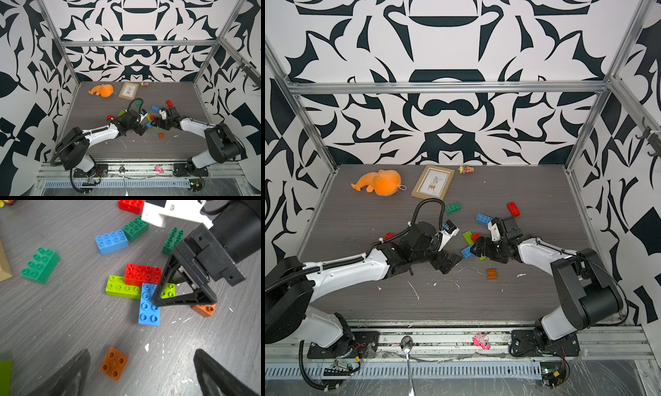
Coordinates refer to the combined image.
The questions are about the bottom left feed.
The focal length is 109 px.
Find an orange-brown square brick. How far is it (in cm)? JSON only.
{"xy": [114, 364], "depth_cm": 15.6}
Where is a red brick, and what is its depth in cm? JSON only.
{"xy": [142, 274], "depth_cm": 19.1}
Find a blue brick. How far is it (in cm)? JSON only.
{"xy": [148, 305], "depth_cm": 17.3}
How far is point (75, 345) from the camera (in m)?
0.18
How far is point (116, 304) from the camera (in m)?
0.21
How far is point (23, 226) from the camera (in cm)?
25.5
